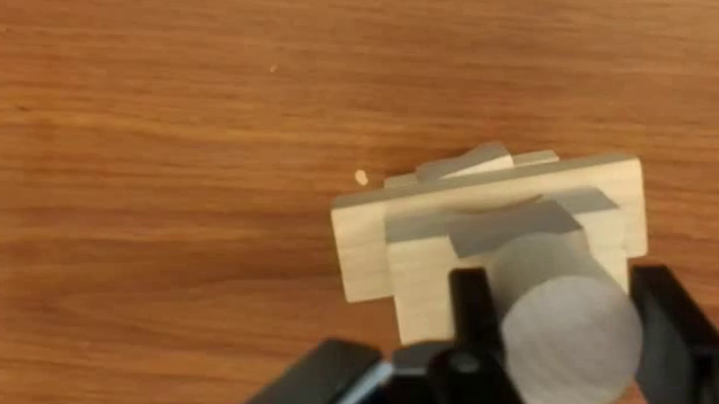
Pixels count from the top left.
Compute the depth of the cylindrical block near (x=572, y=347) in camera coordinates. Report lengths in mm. Approx. 153 mm
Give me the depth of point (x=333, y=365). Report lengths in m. Approx. 0.120 m
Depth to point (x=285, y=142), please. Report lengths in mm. Approx. 300 mm
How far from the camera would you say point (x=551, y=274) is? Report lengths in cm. Approx. 15.4 cm
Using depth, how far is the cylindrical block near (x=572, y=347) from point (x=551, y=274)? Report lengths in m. Approx. 0.014 m
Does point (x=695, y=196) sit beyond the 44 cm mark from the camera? No
